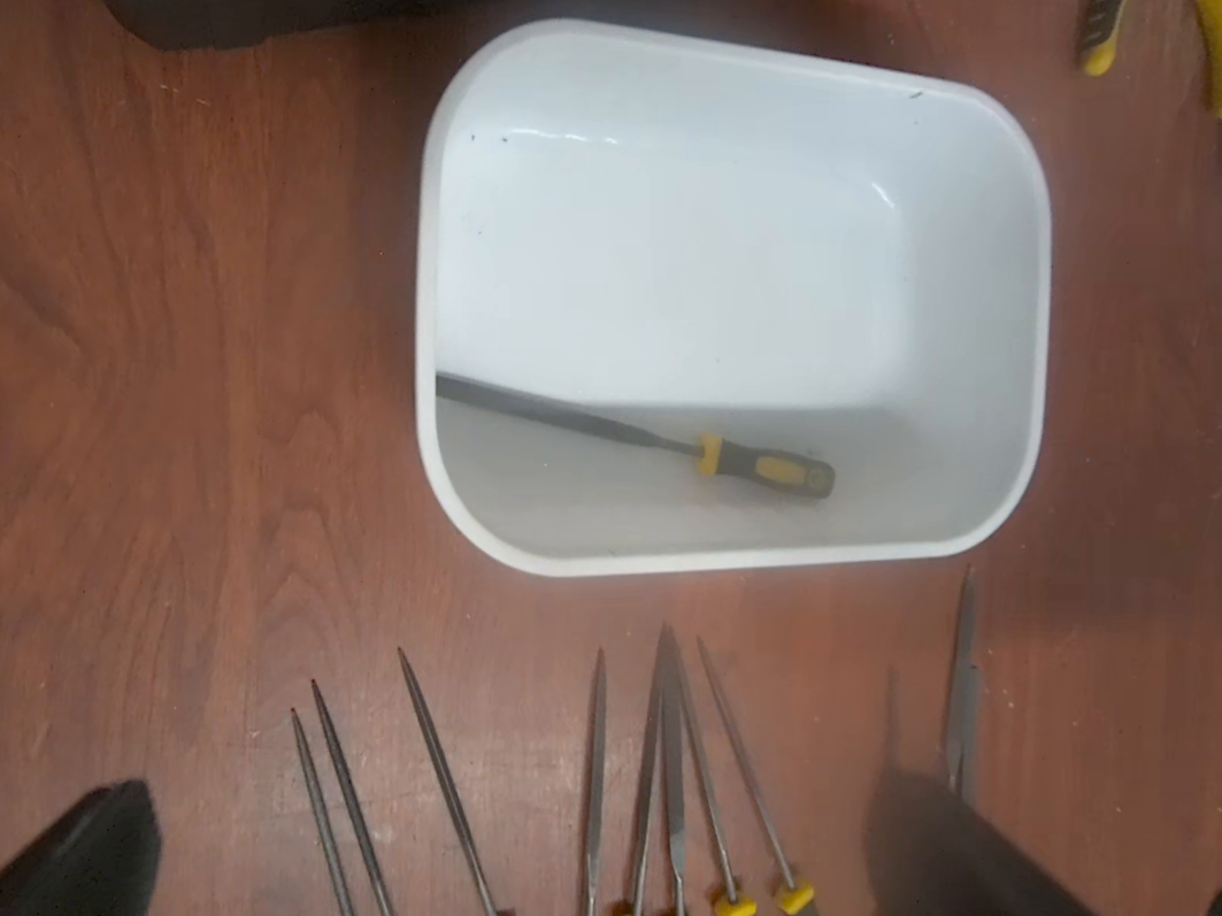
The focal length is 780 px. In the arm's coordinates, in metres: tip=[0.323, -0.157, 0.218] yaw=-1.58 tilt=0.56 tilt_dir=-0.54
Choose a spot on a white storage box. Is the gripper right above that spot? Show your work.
White storage box: pixel (730, 239)
Spot straight below the gripper: (354, 511)
Offset right in the picture ≈ 0.157 m
Offset up in the picture ≈ 0.101 m
Picture right, in the arm's axes = (cos(yaw), sin(yaw)) = (cos(-1.58), sin(-1.58)) = (-0.009, -1.000)
Picture up, in the arm's axes = (-sin(yaw), cos(yaw)) = (1.000, -0.009)
Move = offset right × picture right + offset up × picture up = 0.157 × (-0.009, -1.000) + 0.101 × (1.000, -0.009) = (0.100, -0.158) m
Target = tip + move = (0.323, -0.157) + (0.100, -0.158) = (0.423, -0.315) m
Distance to move = √(0.100² + (-0.158)²) = 0.187 m
Lined up (within 0.02 m)? 0.187 ≥ 0.02, so no
